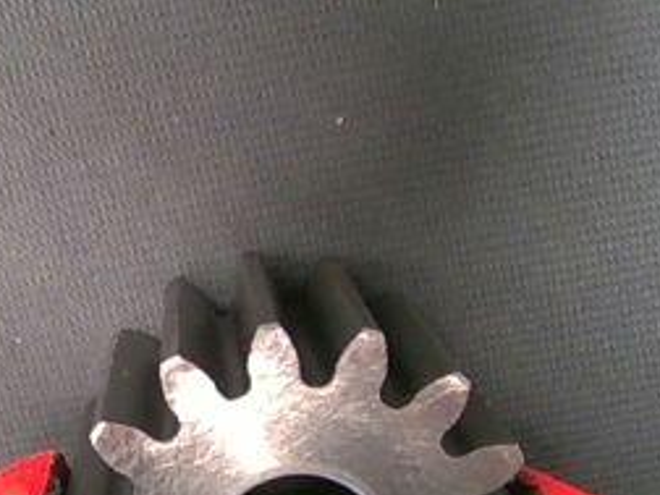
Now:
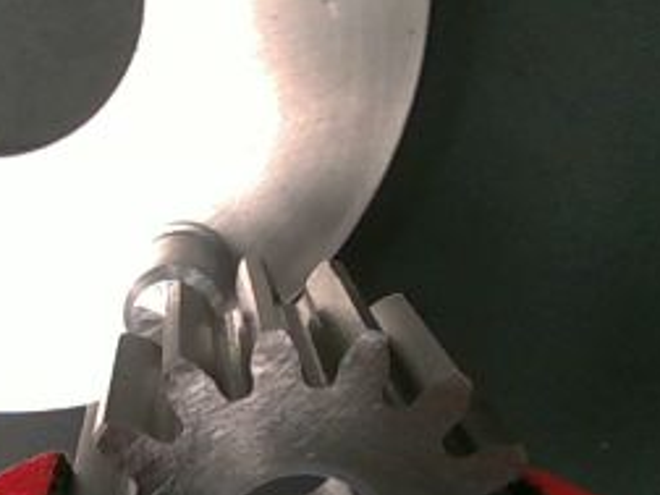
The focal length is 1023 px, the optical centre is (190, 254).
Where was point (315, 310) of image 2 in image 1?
on the gripper
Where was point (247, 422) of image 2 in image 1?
moved
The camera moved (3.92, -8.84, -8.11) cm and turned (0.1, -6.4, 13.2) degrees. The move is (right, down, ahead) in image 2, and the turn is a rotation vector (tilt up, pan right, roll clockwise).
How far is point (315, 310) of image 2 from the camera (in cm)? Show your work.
Match in image 1: it moves with the camera, so can't triangulate
Depth by eye ~ 9.9 cm
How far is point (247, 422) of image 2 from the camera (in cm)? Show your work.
Match in image 1: it moved, so can't triangulate
Depth by eye ~ 8.5 cm
